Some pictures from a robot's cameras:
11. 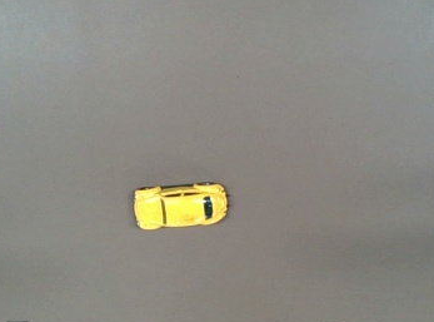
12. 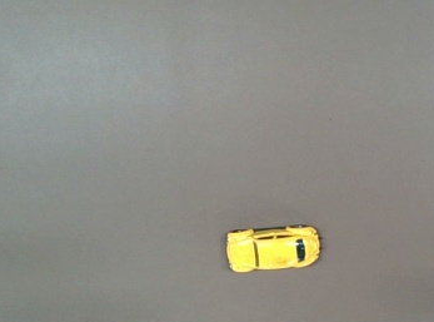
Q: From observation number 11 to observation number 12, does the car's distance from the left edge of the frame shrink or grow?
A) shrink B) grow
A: B
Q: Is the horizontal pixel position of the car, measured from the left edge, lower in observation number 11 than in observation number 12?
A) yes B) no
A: A
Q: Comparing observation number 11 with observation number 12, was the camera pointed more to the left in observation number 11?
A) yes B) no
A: B
